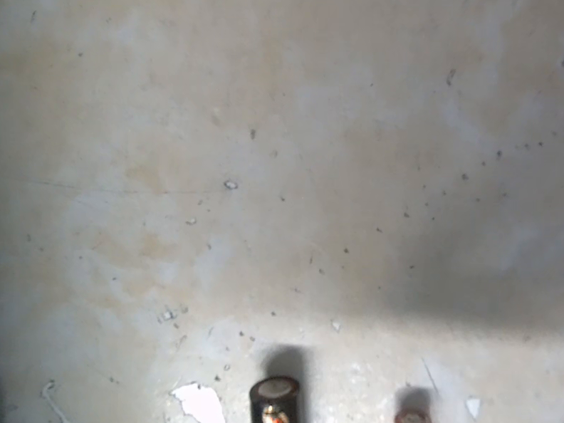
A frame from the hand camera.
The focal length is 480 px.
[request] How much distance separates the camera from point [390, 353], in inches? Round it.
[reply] Along the camera's viewing axis, point [390, 353] is 5 inches out.
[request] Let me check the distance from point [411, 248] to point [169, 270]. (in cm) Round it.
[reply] The real-world distance between point [411, 248] and point [169, 270] is approximately 7 centimetres.
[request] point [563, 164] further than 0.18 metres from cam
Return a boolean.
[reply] False
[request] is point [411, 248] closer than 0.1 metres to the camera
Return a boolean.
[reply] False
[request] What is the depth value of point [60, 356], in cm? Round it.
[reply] Point [60, 356] appears at a camera distance of 15 centimetres.
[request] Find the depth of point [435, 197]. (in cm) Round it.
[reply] From where the picture was taken, point [435, 197] is about 12 centimetres away.
